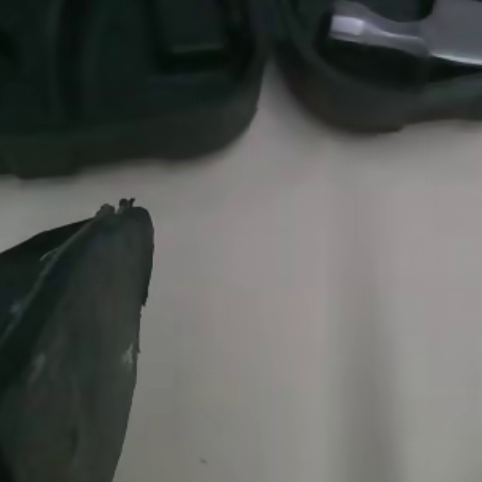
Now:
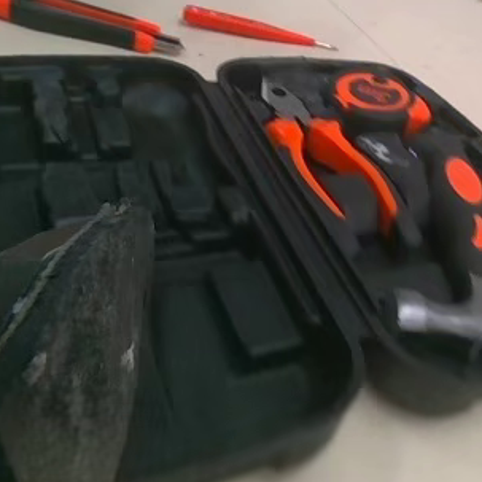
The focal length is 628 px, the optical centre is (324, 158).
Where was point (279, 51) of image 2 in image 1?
out of view
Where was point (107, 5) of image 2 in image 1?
out of view
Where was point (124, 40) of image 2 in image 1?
out of view
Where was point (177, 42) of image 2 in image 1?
out of view
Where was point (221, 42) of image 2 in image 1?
out of view
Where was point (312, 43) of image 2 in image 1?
out of view
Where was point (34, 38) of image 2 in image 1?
out of view
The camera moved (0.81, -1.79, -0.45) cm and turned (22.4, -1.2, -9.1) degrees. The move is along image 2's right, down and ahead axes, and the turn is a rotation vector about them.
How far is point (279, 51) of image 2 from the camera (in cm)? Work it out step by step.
Match in image 1: out of view, so can't triangulate
Estimated depth ≈ 48.2 cm
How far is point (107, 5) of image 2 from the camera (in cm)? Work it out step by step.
Match in image 1: out of view, so can't triangulate
Estimated depth ≈ 48.0 cm
